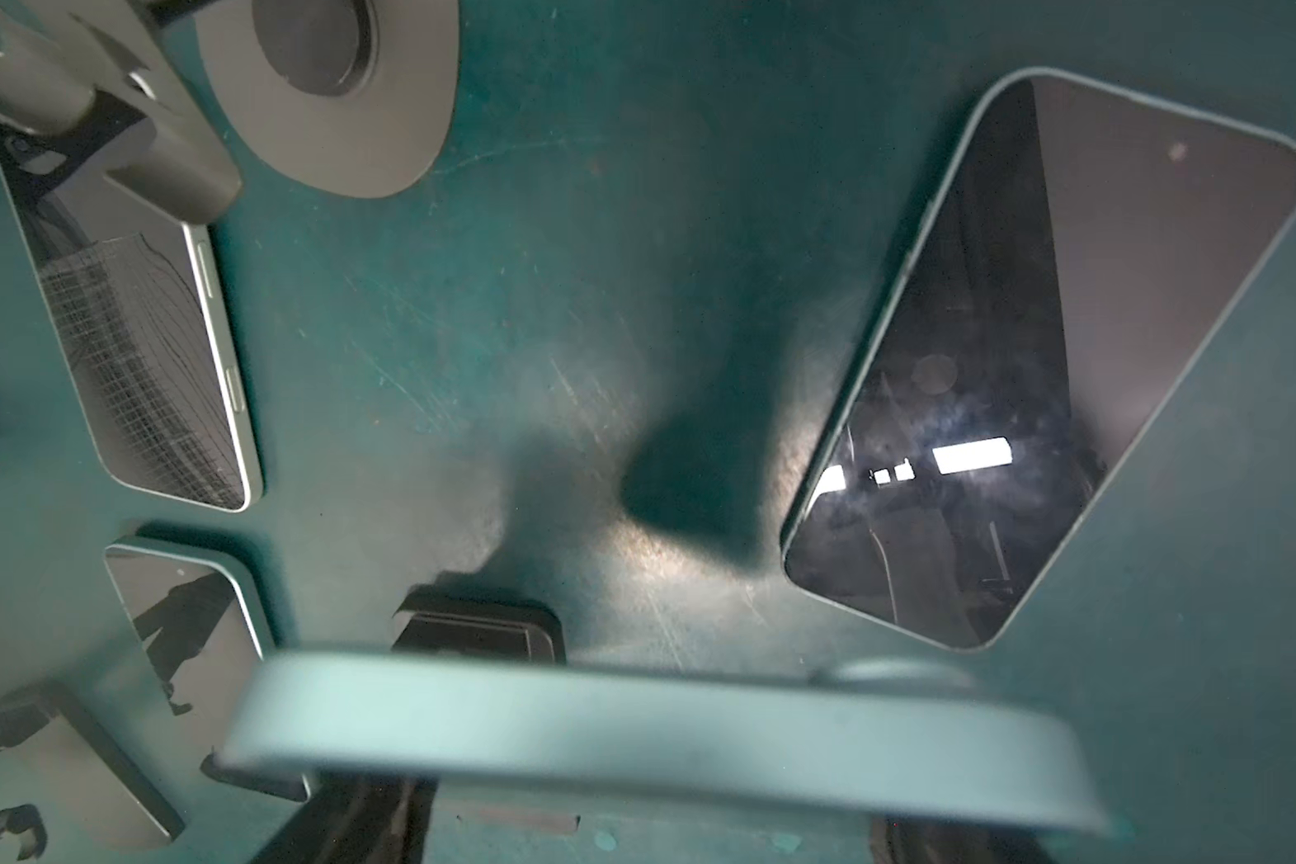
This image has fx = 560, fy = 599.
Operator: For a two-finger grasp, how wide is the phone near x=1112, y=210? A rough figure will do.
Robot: Approximately 78 mm.
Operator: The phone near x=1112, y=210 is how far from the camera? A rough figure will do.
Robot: That's 134 mm.
